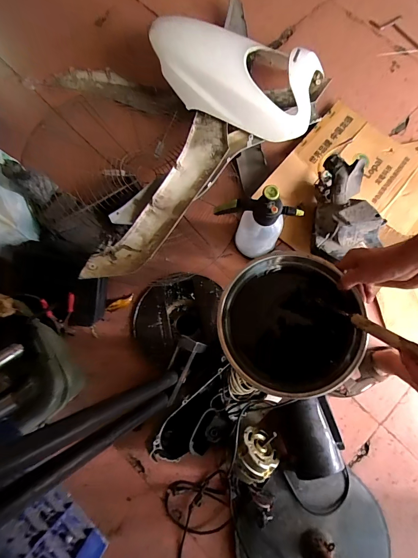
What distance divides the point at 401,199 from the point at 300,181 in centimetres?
35.0

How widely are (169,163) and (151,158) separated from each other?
5.5 cm

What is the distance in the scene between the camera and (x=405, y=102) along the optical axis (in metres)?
1.186

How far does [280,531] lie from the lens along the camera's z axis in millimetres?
813

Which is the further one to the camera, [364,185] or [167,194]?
[364,185]

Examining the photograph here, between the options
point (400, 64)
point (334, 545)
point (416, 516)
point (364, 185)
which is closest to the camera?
point (334, 545)

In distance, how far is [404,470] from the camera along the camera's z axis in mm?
897

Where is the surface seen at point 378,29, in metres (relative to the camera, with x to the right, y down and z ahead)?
(0.702, -1.029, 1.302)

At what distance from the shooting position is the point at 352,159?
1092mm

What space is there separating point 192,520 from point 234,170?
104.3 cm

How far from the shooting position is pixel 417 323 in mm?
992

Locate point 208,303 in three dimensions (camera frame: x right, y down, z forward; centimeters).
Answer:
(-0.3, 8.0, 101.3)

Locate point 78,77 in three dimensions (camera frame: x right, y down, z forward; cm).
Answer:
(-47.9, -74.2, 115.6)

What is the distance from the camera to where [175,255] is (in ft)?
3.303

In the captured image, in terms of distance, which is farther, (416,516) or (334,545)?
(416,516)

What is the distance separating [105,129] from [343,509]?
4.256 feet

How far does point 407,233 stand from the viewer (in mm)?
1029

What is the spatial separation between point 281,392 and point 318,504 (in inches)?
20.90

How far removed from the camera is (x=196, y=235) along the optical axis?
3.339 feet

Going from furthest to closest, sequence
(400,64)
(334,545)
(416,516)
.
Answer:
(400,64)
(416,516)
(334,545)

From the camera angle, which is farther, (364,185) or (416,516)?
(364,185)

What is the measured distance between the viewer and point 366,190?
3.605 feet

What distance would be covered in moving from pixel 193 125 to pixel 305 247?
0.545 metres
